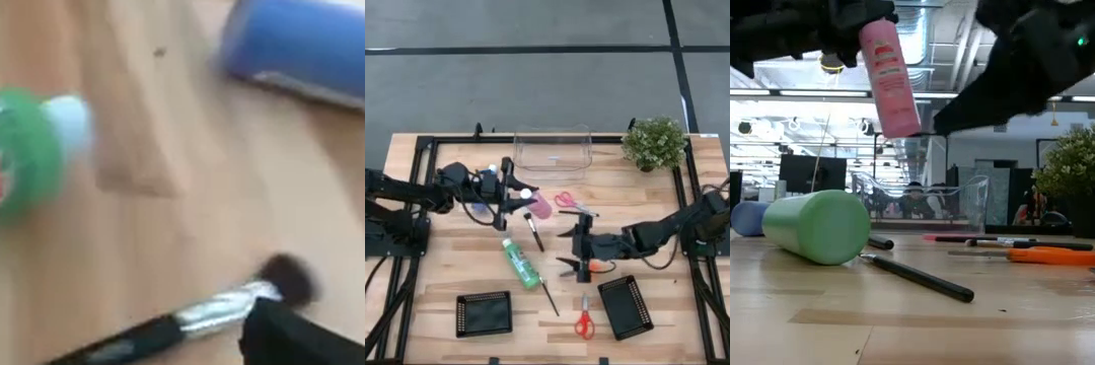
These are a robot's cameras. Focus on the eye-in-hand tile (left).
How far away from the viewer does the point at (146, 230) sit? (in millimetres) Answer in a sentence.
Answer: The estimated depth of the point at (146, 230) from the camera is 294 millimetres.
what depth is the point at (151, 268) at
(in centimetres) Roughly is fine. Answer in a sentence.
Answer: The camera sees the point at (151, 268) at a depth of 28 centimetres.
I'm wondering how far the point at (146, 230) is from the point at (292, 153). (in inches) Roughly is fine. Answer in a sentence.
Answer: A string stretched from the point at (292, 153) to the point at (146, 230) would measure 4 inches.
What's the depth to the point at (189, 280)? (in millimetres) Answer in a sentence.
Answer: Relative to the camera, the point at (189, 280) sits at a depth of 283 millimetres.
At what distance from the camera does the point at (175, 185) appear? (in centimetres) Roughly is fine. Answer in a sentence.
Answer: The camera is separated from the point at (175, 185) by 32 centimetres.
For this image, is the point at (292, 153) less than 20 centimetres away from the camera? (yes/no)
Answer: no
